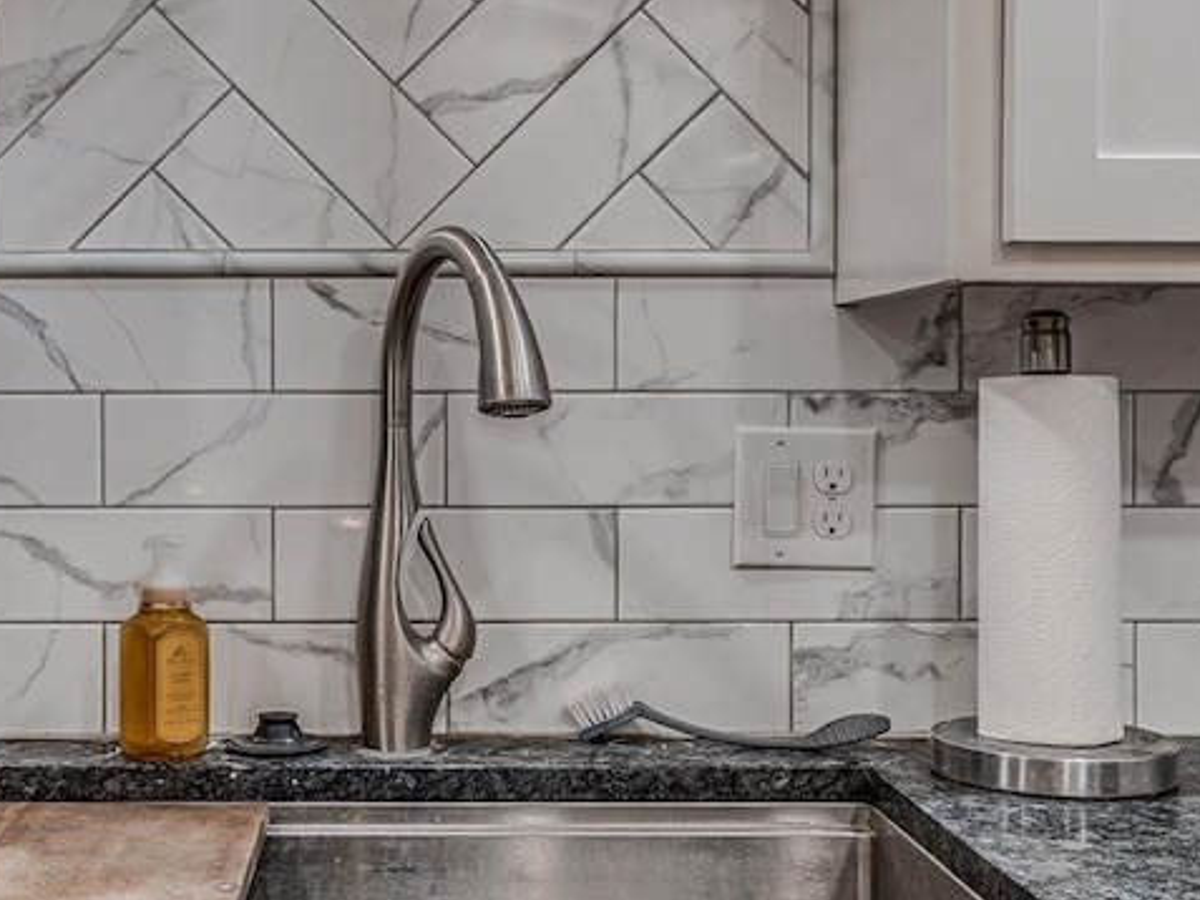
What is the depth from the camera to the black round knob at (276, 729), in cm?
126.7
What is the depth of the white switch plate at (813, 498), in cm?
131.8
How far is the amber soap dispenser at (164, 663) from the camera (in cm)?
122.9
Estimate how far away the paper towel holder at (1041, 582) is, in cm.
111.4
